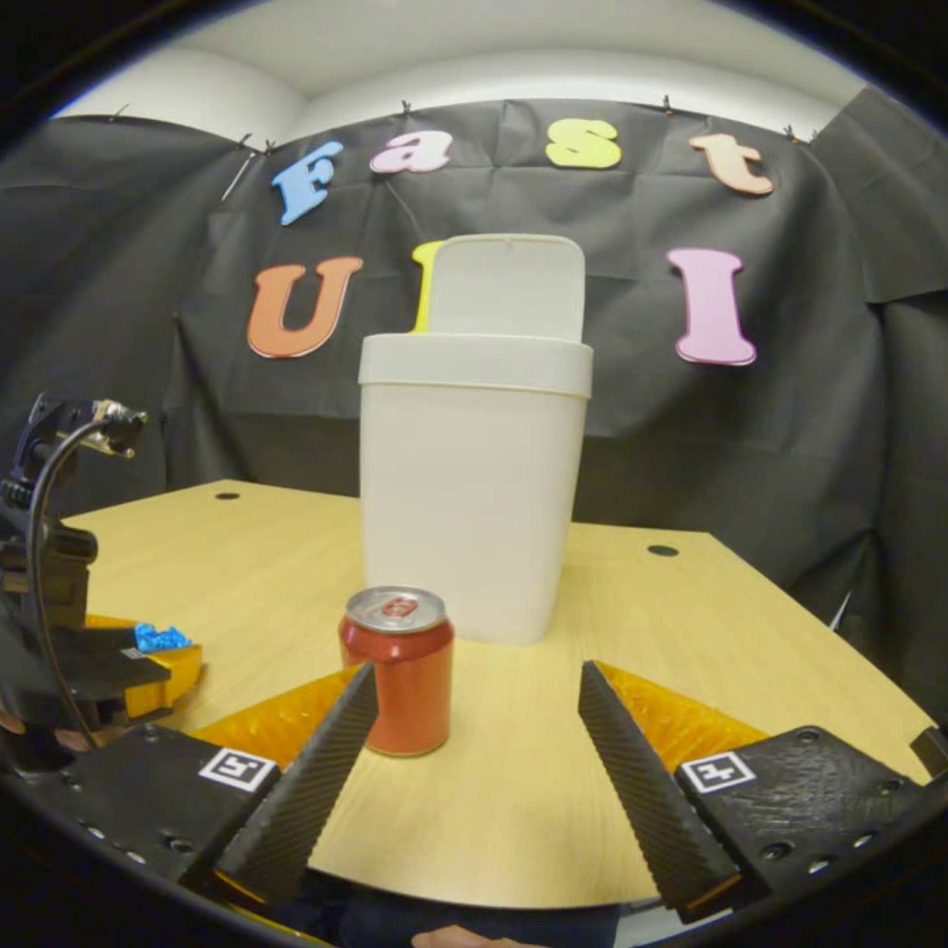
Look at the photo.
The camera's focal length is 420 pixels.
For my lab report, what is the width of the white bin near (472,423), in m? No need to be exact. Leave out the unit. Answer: 0.18
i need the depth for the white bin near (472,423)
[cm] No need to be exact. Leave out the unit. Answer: 33
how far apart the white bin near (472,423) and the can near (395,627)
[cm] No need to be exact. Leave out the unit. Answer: 19
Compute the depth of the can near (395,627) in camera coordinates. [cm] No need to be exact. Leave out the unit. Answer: 20
